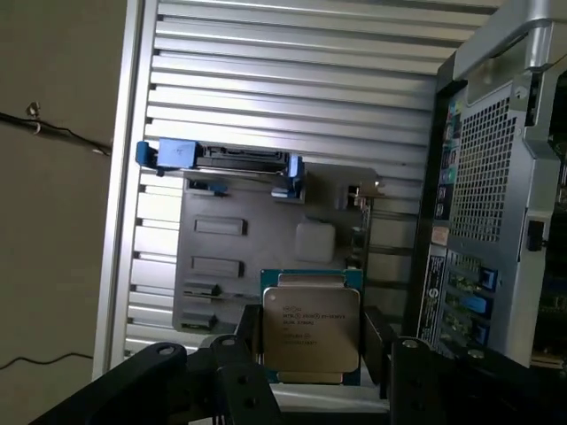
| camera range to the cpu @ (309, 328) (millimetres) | 138 |
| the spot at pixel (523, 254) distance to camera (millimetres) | 222 |
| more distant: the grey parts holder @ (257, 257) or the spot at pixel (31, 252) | spot at pixel (31, 252) |
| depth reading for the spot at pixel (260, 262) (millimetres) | 392 |
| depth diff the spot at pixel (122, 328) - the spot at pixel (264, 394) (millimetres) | 333 |
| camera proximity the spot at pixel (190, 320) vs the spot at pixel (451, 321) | spot at pixel (451, 321) |
